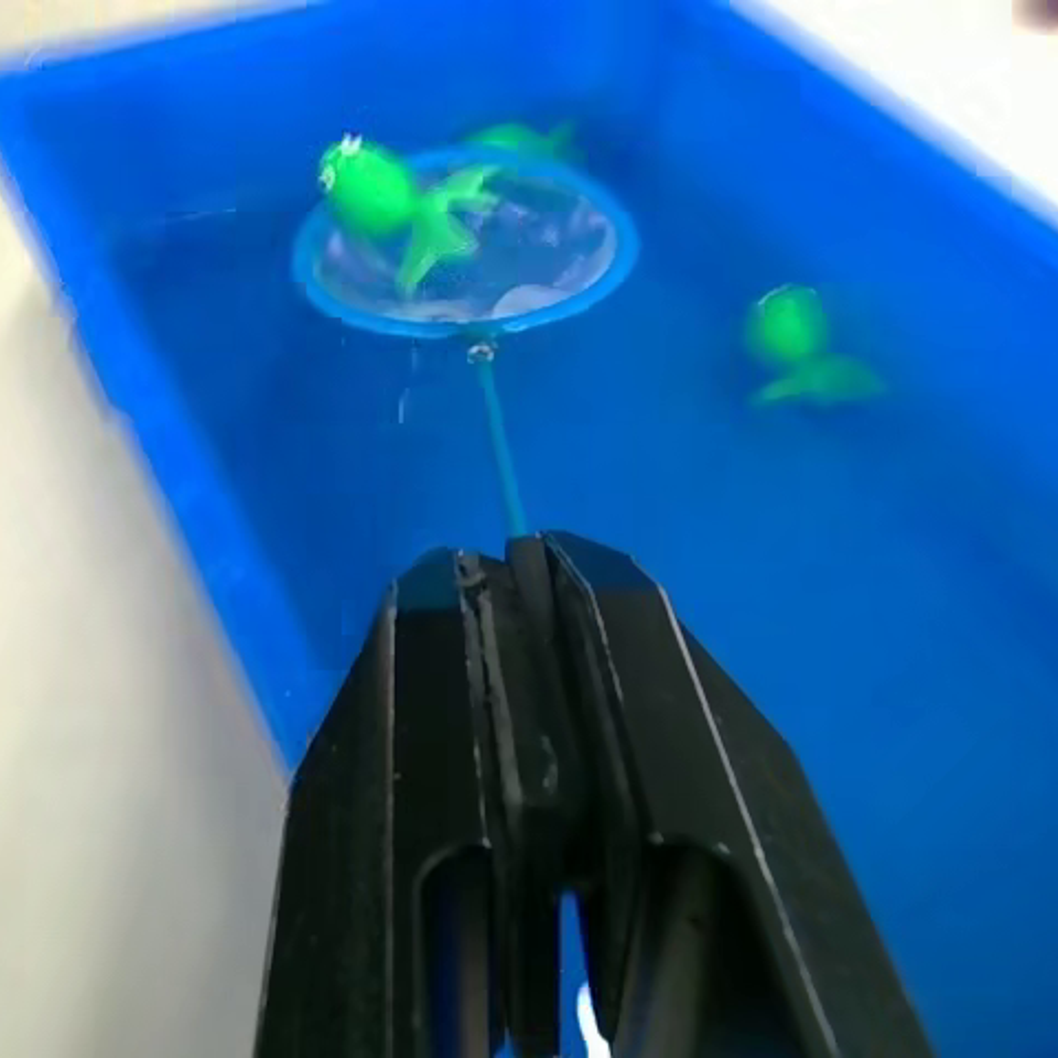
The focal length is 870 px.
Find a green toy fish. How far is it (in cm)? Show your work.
Pixel: (375, 197)
Opposite edges: (332, 205), (472, 235)
Size in pixels = √((472 − 332)² + (235 − 205)²) = 143 px
Actual size ≈ 3.3 cm
Distance = focal length × actual size ÷ size in pixels = 870 × 3.3 ÷ 143 = 20.1 cm
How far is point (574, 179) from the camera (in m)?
0.202
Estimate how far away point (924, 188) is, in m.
0.211
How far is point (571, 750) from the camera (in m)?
0.063
